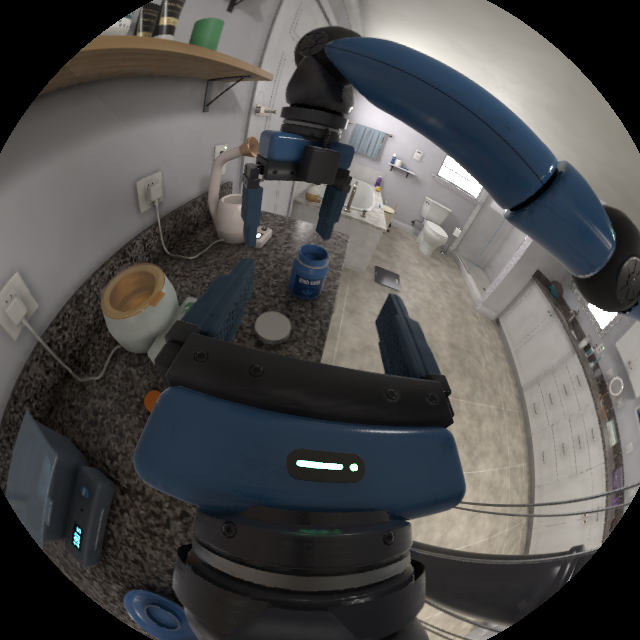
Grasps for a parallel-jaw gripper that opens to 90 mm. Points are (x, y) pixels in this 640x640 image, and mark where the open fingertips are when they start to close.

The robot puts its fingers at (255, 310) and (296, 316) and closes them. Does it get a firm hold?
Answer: No

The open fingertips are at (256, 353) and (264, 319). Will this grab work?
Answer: No

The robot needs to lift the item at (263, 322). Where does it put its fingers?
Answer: [[250, 326], [295, 332]]

